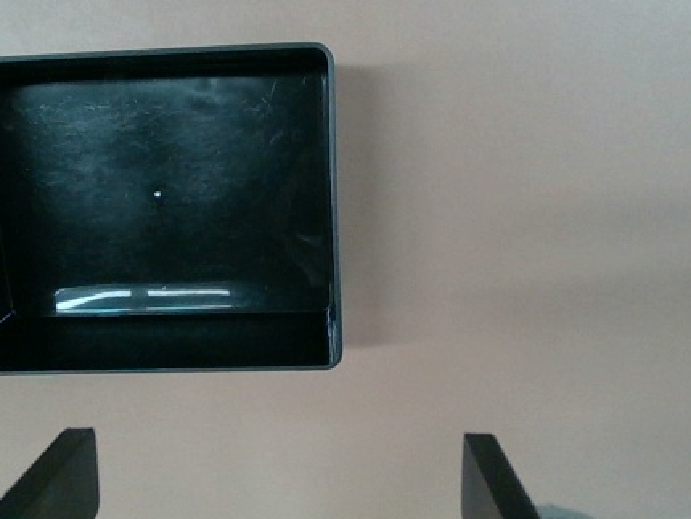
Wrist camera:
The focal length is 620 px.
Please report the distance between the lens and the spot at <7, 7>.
0.491 meters
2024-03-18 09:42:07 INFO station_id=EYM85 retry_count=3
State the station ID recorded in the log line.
The station ID is EYM85.
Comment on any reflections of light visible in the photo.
Bright white streaks of light are reflected near the lower part of the container's inside.
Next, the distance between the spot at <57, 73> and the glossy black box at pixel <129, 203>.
0.117 meters
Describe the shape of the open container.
Rectangular with rounded corners
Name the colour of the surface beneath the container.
Pinkish beige
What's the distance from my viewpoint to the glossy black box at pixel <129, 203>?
0.515 meters
